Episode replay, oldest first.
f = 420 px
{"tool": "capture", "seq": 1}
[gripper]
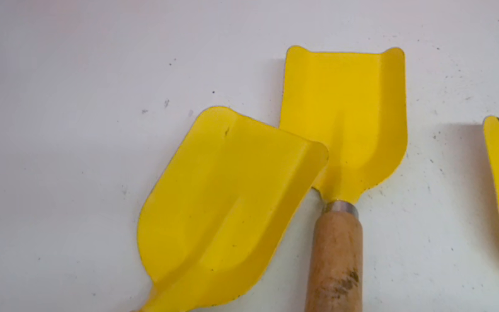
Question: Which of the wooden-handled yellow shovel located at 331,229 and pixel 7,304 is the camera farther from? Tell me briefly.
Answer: Pixel 7,304 sits farther back.

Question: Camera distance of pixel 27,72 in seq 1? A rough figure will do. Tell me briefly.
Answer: Somewhere near 315 millimeters.

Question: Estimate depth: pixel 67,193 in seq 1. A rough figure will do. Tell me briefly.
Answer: Depth: 237 millimeters.

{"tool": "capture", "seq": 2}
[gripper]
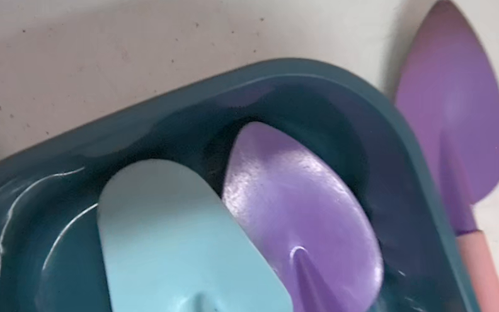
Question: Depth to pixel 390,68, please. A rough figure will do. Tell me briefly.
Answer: Estimated at 215 millimeters.

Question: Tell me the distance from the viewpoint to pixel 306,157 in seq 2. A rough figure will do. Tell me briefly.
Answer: Looks like 191 millimeters.

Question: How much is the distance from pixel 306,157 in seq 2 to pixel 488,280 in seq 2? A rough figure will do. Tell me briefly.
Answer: Around 115 millimeters, point to point.

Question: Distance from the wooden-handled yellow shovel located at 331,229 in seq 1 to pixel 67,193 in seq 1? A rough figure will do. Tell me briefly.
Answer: It comes to 143 millimeters.

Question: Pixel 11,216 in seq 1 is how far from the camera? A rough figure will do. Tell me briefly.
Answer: I'd estimate 233 millimeters.

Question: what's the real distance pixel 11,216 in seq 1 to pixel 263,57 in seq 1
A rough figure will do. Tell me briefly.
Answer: Estimated: 168 millimeters.

